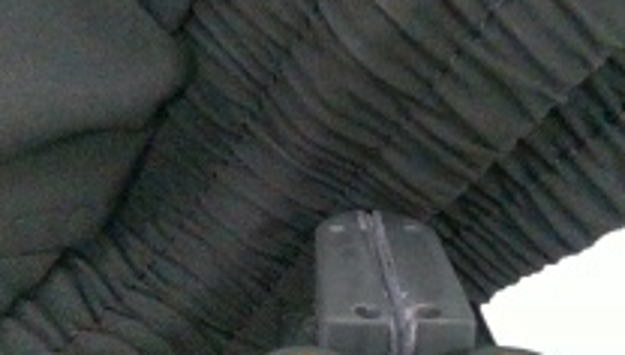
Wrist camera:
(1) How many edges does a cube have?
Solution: A cube has 12 edges.
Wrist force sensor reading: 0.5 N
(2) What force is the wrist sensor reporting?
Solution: 0.5 N
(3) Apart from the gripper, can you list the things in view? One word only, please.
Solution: Garment
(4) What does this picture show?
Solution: A dark garment with a gathered, ruched band fills most of the view, with a grey gripper finger in front of it and a bright white patch at the right.
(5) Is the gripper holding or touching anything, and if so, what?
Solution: Nothing clearly held; dark fabric is behind it
(6) need distance the black garment located at 115,94 to the gathered elastic waistband located at 386,109
(in centimeters) Round it. Write numbers in words.
Solution: Four centimetres
